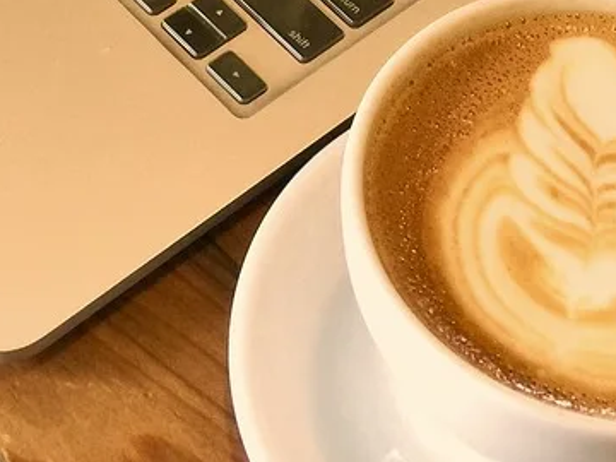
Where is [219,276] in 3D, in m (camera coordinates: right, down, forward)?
(-0.03, 0.01, 0.41)

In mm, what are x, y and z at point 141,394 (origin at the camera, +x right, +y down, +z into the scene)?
(-49, 48, 391)

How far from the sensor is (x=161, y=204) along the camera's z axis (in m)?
0.41

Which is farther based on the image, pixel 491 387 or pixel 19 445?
pixel 19 445

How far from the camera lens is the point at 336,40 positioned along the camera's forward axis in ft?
1.45

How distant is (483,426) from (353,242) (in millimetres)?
57

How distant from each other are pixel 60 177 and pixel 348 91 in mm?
98

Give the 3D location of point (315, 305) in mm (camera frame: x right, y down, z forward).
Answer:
(2, 22, 386)

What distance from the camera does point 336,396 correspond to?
37cm

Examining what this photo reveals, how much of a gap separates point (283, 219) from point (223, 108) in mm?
50

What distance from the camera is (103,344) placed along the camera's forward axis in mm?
400

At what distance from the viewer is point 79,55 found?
1.43 feet

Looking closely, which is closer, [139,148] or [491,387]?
[491,387]

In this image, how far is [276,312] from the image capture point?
0.38 m

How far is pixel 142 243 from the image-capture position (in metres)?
0.40

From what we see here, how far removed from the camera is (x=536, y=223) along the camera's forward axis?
1.17ft

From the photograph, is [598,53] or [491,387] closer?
[491,387]

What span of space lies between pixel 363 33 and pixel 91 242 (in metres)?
0.12

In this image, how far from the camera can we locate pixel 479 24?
0.38 m

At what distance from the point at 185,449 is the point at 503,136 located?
13 cm

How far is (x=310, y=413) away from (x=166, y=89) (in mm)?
124
